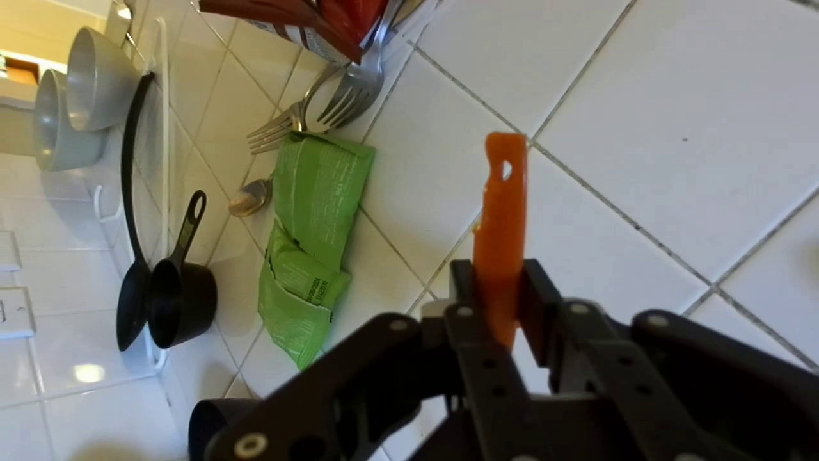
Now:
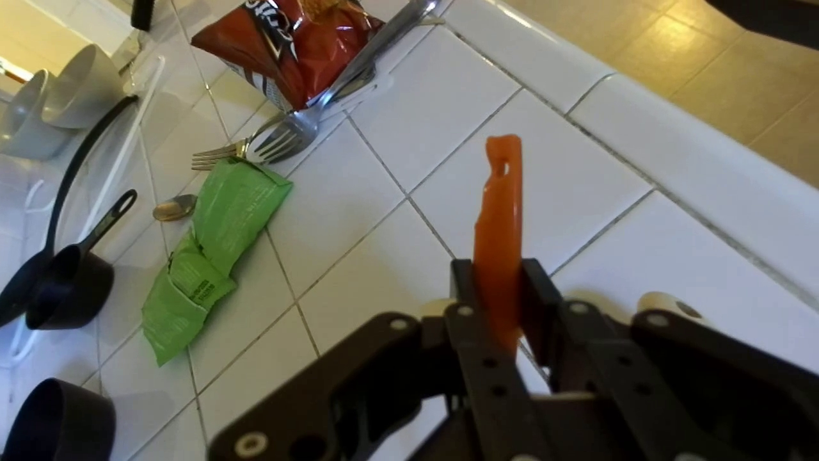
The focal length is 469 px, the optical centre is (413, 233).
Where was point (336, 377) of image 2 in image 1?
on the gripper
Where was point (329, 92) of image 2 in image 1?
[383, 23]
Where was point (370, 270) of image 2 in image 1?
hidden
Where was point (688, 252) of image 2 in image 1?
out of view
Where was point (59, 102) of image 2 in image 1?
[81, 103]
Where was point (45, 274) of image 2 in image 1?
[150, 289]
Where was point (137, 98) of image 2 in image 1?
[154, 76]
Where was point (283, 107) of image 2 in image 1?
[333, 58]
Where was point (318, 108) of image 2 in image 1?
[377, 48]
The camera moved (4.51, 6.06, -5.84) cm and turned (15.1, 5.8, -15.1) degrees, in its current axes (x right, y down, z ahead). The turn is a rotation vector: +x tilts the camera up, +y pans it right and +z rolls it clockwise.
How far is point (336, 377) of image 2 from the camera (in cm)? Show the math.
In image 1: it moves with the camera, so can't triangulate
Depth by eye ≈ 10.0 cm
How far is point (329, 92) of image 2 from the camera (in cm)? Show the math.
In image 1: (383, 23)
Lens distortion: small
Without the rotation = (383, 23) rotated by (-15.1, -5.8, 15.1) degrees = (376, 150)
Shift in y = 150 - 92 = 58 px
Pixels from centre = 150 - 233 = -83 px
Depth = (focal length × move down - pixels from centre × move ahead) / shift = (469 × 6.06 - (-83) × (-5.84)) / 58 = (2842.14 - 484.72) / 58 = 2357.42 / 58 = 40.6 cm
